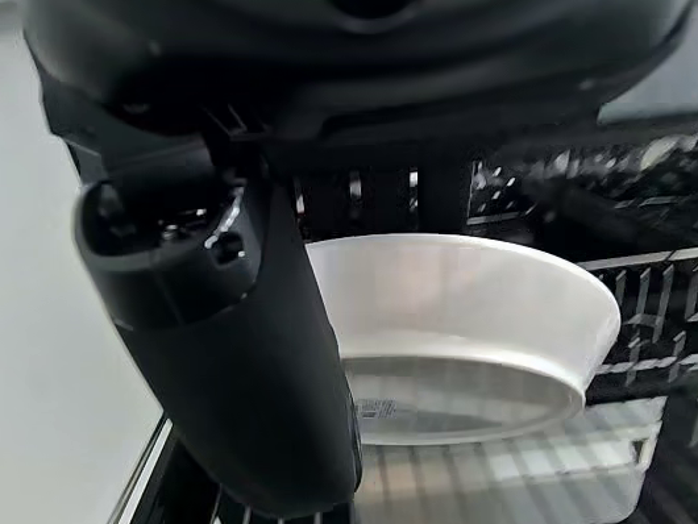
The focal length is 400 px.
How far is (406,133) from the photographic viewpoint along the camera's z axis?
65 millimetres

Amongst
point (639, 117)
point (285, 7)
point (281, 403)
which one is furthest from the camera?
point (639, 117)

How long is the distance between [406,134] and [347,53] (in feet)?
0.06

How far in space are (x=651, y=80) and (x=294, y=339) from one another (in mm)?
146

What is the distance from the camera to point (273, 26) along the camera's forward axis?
0.159 feet

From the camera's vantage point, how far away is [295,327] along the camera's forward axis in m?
0.07

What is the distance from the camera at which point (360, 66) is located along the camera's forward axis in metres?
0.05

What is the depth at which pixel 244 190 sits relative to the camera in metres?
0.06

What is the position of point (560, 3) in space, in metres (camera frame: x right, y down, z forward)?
(0.024, -0.029, 0.045)

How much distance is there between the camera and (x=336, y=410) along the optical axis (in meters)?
0.08

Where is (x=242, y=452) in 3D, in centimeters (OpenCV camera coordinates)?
(-1.9, 3.4, 7.0)

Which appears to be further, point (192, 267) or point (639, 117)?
point (639, 117)

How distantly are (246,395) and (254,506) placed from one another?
0.03 m

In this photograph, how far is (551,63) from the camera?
0.05 m

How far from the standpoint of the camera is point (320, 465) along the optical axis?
78 millimetres

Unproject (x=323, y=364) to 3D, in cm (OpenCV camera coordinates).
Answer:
(-0.5, 1.9, 7.5)

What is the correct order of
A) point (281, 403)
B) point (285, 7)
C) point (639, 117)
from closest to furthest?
point (285, 7) < point (281, 403) < point (639, 117)

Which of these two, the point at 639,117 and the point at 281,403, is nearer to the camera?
the point at 281,403

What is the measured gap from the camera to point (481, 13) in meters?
0.05

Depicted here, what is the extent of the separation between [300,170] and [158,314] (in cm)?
3.5

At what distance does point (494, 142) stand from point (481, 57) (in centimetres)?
1.9

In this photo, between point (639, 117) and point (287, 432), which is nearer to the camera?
point (287, 432)
